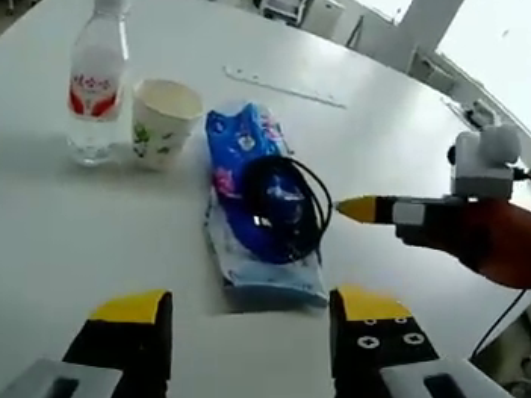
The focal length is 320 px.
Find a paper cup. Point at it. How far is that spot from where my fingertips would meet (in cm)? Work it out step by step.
Where the fingertips would meet: pixel (245, 276), depth ~ 12.4 cm
Paper cup: pixel (164, 123), depth ~ 28.7 cm
Forward = object depth - fingertip depth = 28.7 - 12.4 = 16.3 cm
Right of the fingertips ~ -7.8 cm
Down from the fingertips ~ -7.8 cm
Straight-line distance = sqrt(forward**2 + right**2 + down**2) = sqrt(16.3**2 + (-7.8)**2 + (-7.8)**2) = 19.7 cm
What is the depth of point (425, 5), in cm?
270.3
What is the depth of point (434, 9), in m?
2.594
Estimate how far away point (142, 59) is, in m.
0.517
